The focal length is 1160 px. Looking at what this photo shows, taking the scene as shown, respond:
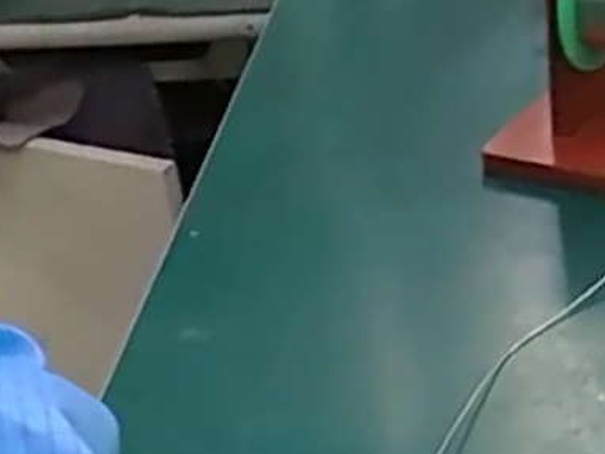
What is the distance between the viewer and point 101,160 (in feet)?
3.156

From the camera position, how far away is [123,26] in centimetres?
94.7

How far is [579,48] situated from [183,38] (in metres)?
0.519

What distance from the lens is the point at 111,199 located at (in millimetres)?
975

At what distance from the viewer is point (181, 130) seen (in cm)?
114.1

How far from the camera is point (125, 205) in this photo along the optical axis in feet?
3.168

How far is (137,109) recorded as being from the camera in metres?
1.101

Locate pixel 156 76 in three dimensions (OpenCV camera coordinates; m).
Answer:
(-0.137, -0.141, 1.103)

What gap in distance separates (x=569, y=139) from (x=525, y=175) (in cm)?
3.0

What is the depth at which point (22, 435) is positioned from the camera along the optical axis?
0.860ft

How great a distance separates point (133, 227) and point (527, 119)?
455 millimetres

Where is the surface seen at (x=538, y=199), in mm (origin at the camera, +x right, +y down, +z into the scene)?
(97, -11, 477)

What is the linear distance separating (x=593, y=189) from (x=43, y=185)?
62.5 cm

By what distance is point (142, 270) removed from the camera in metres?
0.987

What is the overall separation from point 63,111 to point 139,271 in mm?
203

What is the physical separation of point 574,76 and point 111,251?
57.1 centimetres

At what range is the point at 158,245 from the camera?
0.964 m

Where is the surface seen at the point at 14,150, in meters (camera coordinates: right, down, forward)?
(-0.246, -0.065, 1.004)
